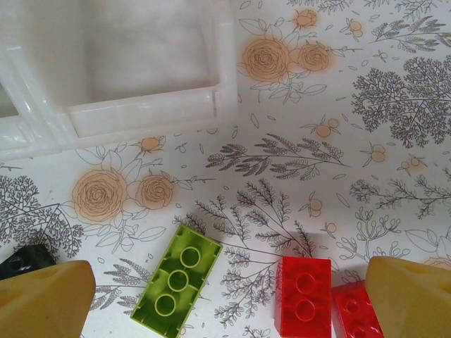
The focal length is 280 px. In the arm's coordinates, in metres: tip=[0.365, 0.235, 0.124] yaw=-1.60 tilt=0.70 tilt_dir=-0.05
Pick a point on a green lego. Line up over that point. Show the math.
Green lego: pixel (163, 308)
Where the gripper would land: (226, 258)
Gap right in the picture ~ -0.040 m
Gap up in the picture ~ -0.028 m
Picture right, in the arm's axes = (cos(yaw), sin(yaw)) = (cos(-1.60), sin(-1.60)) = (-0.029, -1.000)
Picture up, in the arm's axes = (-sin(yaw), cos(yaw)) = (1.000, -0.029)
Move = gap right * picture right + gap up * picture up = -0.040 * (-0.029, -1.000) + (-0.028) * (1.000, -0.029) = (-0.027, 0.041) m
Goal = tip + move = (0.365, 0.235) + (-0.027, 0.041) = (0.338, 0.276) m
Distance to move = sqrt((-0.027)**2 + 0.041**2) = 0.049 m
Already lined up (within 0.02 m)? 0.049 >= 0.02, so no
